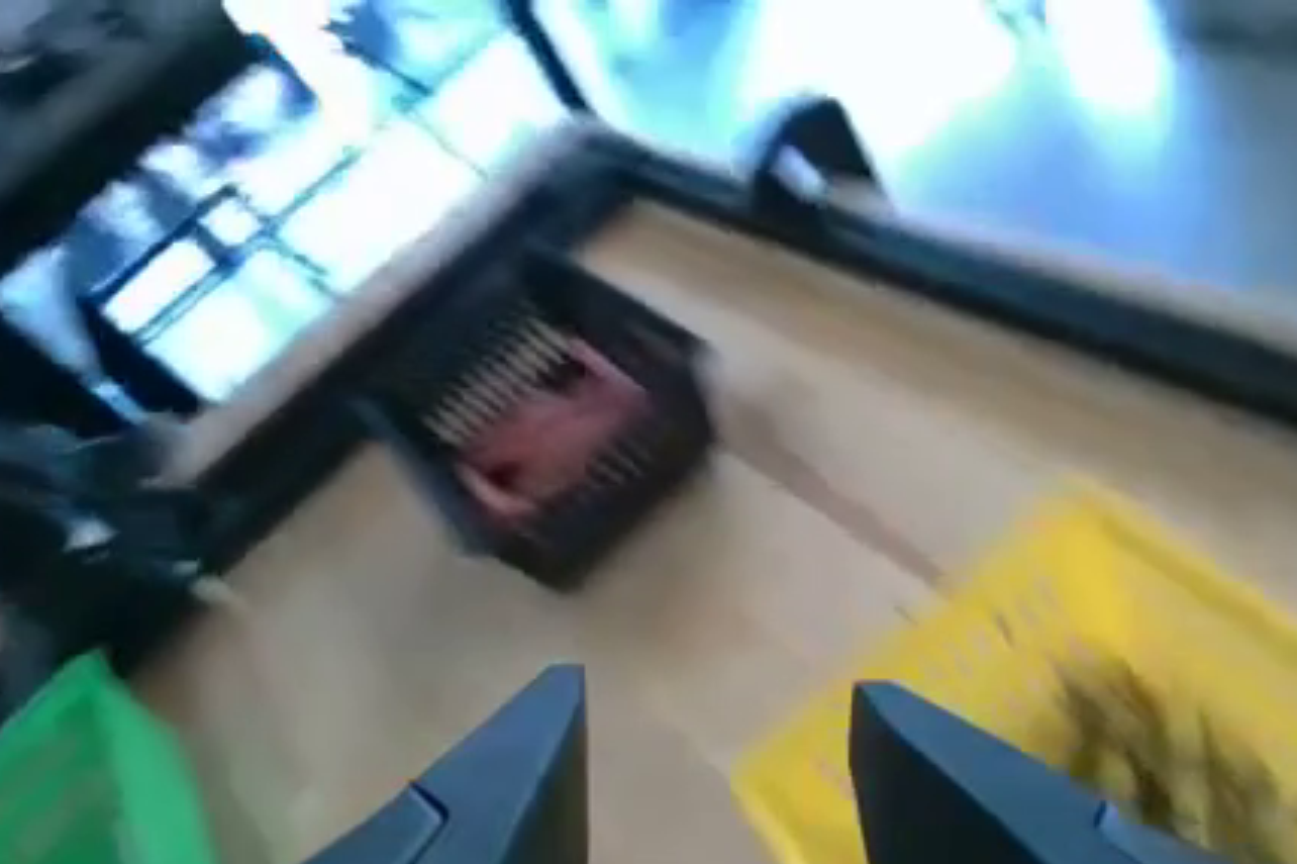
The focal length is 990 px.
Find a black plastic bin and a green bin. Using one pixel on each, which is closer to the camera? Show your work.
Black plastic bin: pixel (495, 353), depth ≈ 48.1 cm
Green bin: pixel (65, 813), depth ≈ 43.6 cm
Compare the depths: 43.6 < 48.1
Closer to the camera: green bin
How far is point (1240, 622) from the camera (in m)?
0.209
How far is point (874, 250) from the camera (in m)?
0.413
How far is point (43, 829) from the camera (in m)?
0.434
